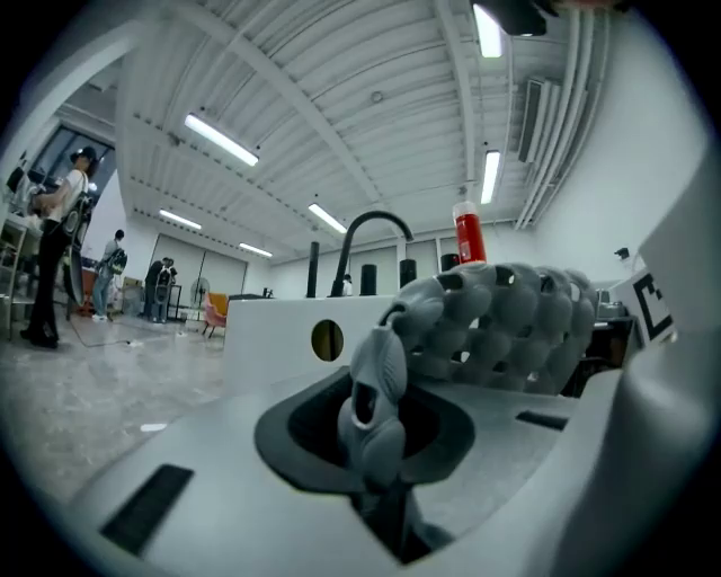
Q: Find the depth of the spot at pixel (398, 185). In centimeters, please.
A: about 293.6 centimeters
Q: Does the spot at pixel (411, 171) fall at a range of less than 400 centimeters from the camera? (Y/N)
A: Y
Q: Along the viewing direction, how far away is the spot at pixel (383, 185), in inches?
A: about 117.2 inches
